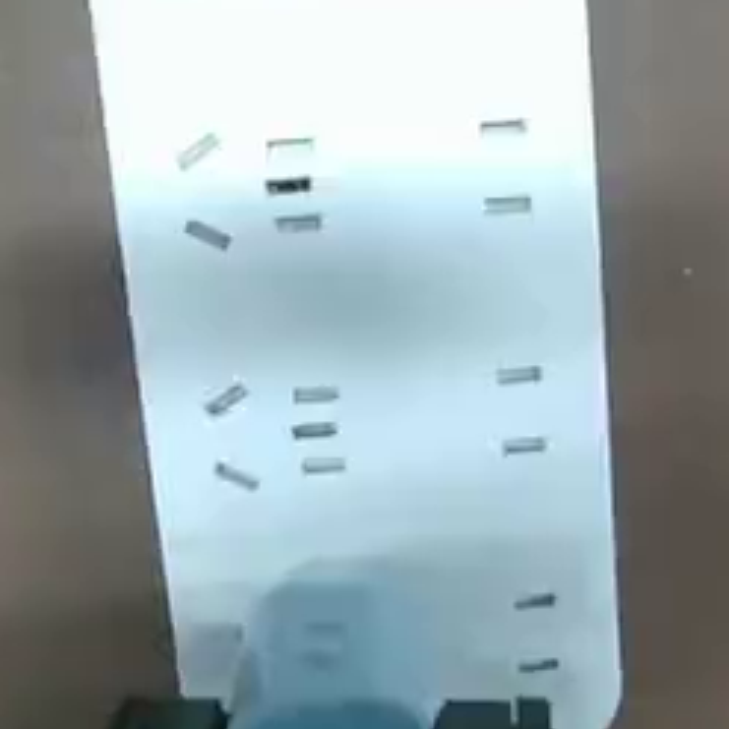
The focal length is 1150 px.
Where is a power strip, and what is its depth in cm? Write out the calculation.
Location: (367, 208)
Endpoints: (118, 226), (593, 200)
Size in the image = sqrt((593 - 118)^2 + (226 - 200)^2) = 476 px
Real size: about 8.0 cm
Distance from the camera = focal length * real size / size in the image = 1150 * 8.0 / 476 = 19.3 cm
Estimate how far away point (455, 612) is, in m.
0.205
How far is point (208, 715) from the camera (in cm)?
13.6
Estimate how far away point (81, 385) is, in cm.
21.3
